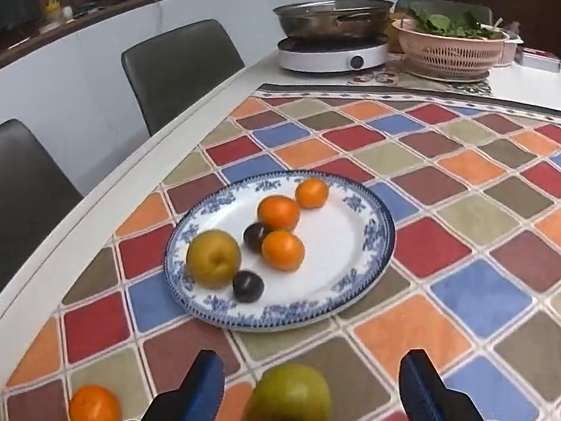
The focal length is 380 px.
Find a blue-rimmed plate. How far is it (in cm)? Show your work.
Location: (348, 238)
Endpoints: (164, 268), (394, 232)
Size in the image = sqrt((394 - 164)^2 + (268 - 232)^2) = 233 px
Physical size: about 21.2 cm
Distance from the camera = focal length * physical size / size in the image = 380 * 21.2 / 233 = 34.6 cm
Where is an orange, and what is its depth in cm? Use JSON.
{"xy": [94, 408], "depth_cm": 21.4}
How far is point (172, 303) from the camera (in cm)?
31.9
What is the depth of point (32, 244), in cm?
65.8
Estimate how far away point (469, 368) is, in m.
0.25
